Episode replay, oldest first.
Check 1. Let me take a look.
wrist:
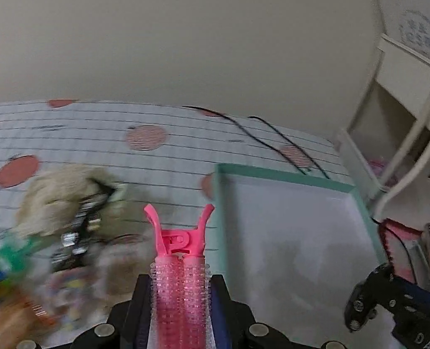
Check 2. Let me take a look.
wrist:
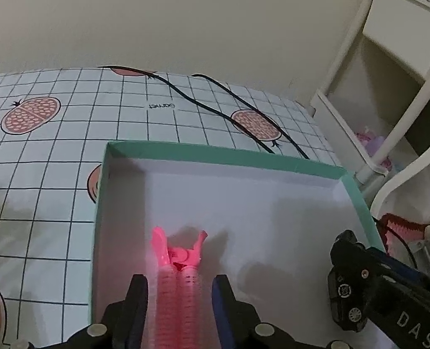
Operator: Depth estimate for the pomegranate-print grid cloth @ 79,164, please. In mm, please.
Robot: 193 millimeters.
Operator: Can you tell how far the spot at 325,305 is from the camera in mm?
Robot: 168 millimeters.
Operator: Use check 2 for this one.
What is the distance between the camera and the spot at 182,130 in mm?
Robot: 260 millimeters.
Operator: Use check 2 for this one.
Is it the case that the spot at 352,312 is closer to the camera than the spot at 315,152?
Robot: Yes.
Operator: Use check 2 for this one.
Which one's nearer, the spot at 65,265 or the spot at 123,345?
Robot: The spot at 123,345.
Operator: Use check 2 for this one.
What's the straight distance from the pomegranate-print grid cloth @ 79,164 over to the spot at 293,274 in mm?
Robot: 193 millimeters.
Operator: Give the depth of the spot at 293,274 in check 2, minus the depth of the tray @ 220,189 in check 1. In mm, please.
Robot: -156 millimeters.
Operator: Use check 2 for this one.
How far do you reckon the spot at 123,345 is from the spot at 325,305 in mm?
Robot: 164 millimeters.
